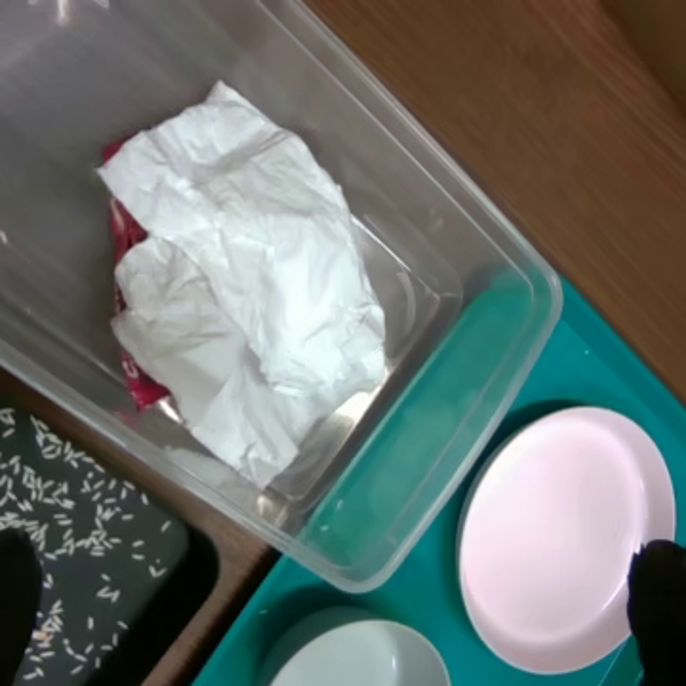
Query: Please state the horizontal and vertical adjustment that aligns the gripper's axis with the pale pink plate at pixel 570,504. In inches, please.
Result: Right 6.6 inches, down 8.9 inches.
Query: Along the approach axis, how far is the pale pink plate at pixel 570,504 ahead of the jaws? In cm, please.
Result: 27.9 centimeters.
